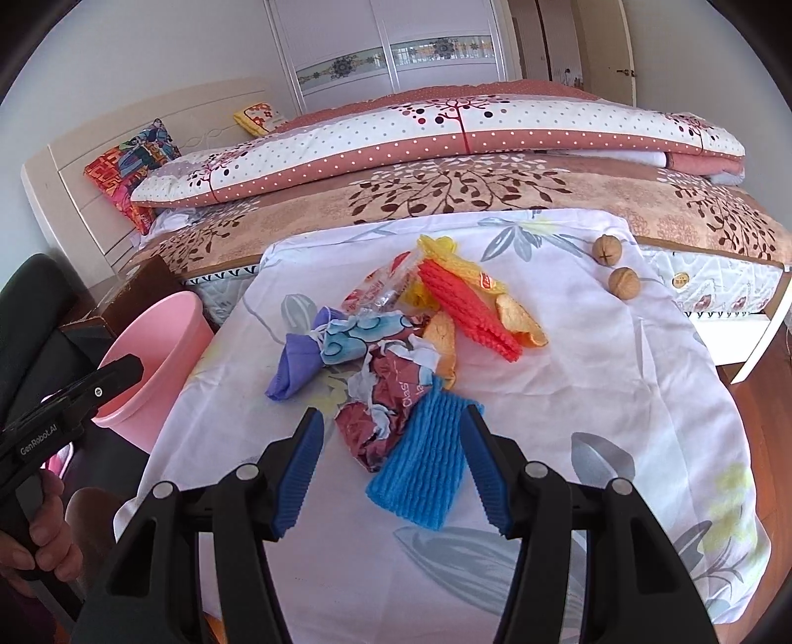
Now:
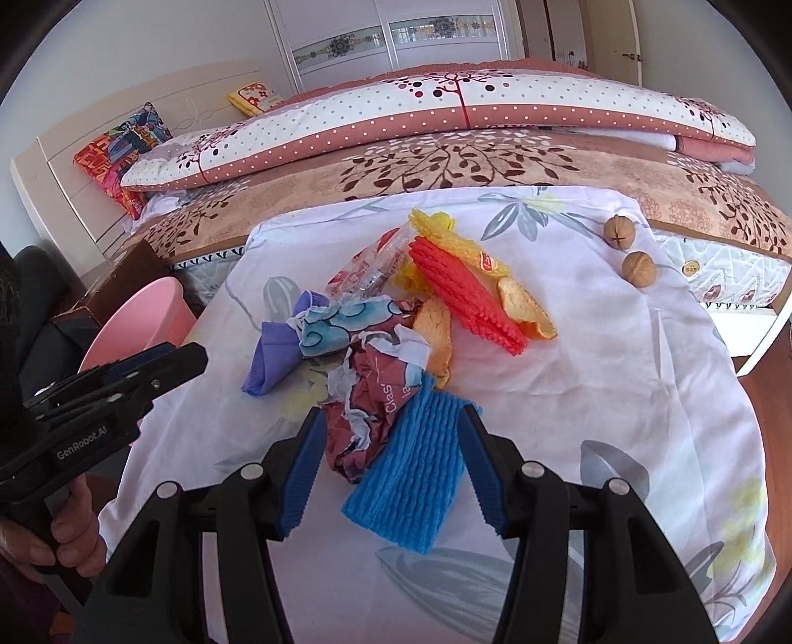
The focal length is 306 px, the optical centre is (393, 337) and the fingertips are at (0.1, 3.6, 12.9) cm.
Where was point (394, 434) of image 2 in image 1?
[410, 426]
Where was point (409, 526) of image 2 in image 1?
[423, 506]
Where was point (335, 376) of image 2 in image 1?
[354, 381]
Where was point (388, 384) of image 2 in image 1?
[405, 382]
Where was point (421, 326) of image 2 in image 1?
[430, 337]
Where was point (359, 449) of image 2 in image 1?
[380, 438]
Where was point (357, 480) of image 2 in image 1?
[376, 469]
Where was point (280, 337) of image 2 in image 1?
[303, 347]
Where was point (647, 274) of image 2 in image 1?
[631, 287]
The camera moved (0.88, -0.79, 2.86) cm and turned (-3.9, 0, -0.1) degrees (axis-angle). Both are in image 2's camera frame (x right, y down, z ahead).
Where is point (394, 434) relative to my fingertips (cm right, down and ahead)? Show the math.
Match in image 1: (410, 426)
Lens distortion: small
Corrected for the turn = (410, 426) rotated by (3.9, 0, 0.1) degrees = (410, 404)
Parallax in y = 404 - 434 = -30 px
Pixels from centre = 404 - 337 = 67 px
Depth = (focal length * move down - pixels from centre * move ahead) / parallax = (306 * (-0.79) - 67 * 2.86) / (-30) = (-241.74 - 191.62) / (-30) = -433.36 / (-30) = 14.4 cm
Right of the camera ~ 0.1 cm
Down from the camera ~ 4.8 cm
From the fingertips = (right, down, depth) - fingertips = (0.1, 4.8, 14.4) - (0.1, 3.6, 12.9) = (0.0, 1.2, 1.5) cm
Between the fingers? maybe
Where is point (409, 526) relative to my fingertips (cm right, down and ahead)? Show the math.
Match in image 1: (423, 506)
Lens distortion: too large to triangulate
Depth ~ 12.0 cm
Right of the camera ~ 0.7 cm
Down from the camera ~ 8.6 cm
From the fingertips = (right, down, depth) - fingertips = (0.7, 8.6, 12.0) - (0.1, 3.6, 12.9) = (0.6, 5.0, -0.9) cm
Between the fingers? no
